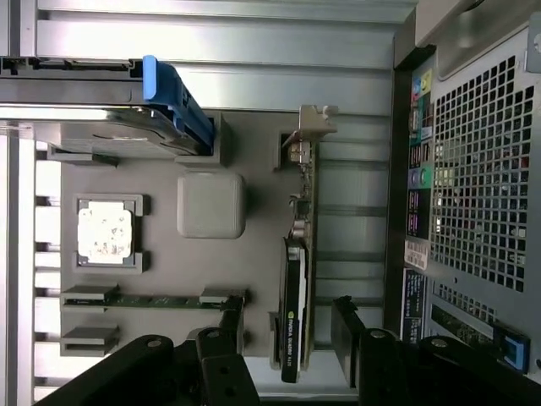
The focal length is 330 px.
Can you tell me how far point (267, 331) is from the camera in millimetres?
290

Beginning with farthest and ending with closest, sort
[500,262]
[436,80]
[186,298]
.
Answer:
[186,298], [436,80], [500,262]

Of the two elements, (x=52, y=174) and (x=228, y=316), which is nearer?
(x=228, y=316)

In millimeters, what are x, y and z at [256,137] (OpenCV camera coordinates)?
(-11, -60, 285)

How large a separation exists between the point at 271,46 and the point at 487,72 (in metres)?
0.17

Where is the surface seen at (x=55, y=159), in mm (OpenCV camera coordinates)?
(-160, -36, 246)

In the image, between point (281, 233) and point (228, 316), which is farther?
point (281, 233)

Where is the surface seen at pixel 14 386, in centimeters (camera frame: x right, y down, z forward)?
(-23.0, 16.1, 29.7)

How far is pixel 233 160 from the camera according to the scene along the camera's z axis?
285mm

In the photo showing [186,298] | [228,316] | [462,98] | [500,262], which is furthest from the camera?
[186,298]

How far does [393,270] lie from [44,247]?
0.30 meters

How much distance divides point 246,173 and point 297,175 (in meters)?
0.04

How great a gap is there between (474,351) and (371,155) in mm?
216

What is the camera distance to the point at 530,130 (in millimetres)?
149

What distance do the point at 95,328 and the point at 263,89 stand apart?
25.1 centimetres

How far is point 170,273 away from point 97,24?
0.23 meters

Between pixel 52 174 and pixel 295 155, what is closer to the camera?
pixel 295 155

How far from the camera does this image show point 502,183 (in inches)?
6.35

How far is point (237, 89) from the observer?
28.7 centimetres

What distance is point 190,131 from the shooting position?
0.617 feet

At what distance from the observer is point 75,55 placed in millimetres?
288

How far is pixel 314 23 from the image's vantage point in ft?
0.93

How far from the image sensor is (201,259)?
287 mm
